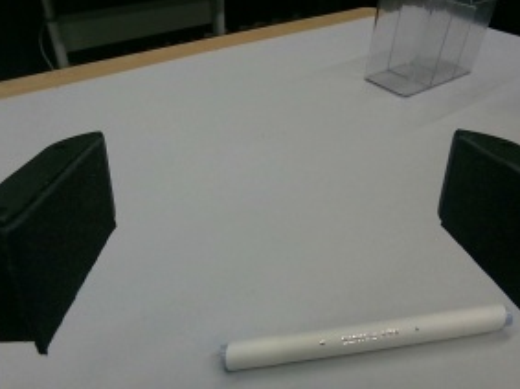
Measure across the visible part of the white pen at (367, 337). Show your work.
Real size ≈ 14.6 cm
Edges: (223, 358), (509, 317)
Size in the image = √((509 − 223)² + (358 − 317)²) = 289 px
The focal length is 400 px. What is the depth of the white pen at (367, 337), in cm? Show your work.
Depth = focal length × real size ÷ size in the image = 400 × 14.6 ÷ 289 = 20.2 cm
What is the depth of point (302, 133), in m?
0.364
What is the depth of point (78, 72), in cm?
52.0
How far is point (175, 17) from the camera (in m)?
1.879
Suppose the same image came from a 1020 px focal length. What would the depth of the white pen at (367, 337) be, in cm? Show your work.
Depth = focal length × real size ÷ size in the image = 1020 × 14.6 ÷ 289 = 51.5 cm
